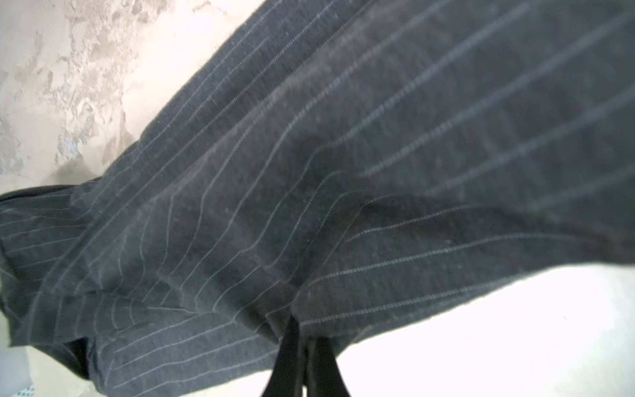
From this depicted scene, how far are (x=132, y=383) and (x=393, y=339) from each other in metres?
0.197

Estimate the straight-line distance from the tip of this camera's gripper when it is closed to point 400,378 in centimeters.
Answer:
7.8

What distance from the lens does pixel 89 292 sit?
0.516 feet

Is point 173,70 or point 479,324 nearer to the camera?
point 479,324

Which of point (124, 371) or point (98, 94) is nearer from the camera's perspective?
point (124, 371)

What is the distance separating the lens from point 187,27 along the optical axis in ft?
0.552

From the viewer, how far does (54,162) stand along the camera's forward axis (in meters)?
0.235

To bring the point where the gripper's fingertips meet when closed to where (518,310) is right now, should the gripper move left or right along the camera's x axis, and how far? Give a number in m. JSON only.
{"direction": "right", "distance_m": 0.103}

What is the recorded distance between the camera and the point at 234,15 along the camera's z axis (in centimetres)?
15.4

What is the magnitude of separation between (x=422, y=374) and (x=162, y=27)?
0.934 feet

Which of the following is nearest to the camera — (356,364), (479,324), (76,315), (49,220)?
(479,324)

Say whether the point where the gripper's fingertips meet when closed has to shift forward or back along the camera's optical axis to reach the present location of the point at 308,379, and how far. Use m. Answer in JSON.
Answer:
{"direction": "back", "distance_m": 0.031}

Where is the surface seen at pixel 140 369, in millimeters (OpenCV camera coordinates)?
(-123, 125, 167)

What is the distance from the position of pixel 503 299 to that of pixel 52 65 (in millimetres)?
420

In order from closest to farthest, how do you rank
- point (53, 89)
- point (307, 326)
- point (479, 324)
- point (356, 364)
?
point (307, 326) → point (479, 324) → point (356, 364) → point (53, 89)

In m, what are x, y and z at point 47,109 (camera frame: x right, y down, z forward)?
(-0.276, -0.083, 0.237)

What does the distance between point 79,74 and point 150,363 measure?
0.837 feet

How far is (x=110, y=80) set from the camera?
20.0cm

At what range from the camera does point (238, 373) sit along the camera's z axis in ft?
0.466

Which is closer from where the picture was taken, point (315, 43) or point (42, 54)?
point (315, 43)

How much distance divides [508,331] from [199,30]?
10.02 inches

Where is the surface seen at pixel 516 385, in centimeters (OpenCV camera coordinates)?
(10.2, 8.7, 10.6)

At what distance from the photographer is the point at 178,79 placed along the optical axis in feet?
0.567

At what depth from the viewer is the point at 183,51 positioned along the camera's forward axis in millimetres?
170

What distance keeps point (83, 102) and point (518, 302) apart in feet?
1.180

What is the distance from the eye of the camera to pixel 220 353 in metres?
0.144

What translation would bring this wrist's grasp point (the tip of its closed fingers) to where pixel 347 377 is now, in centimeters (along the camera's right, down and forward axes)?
(2.7, 5.4, 4.0)
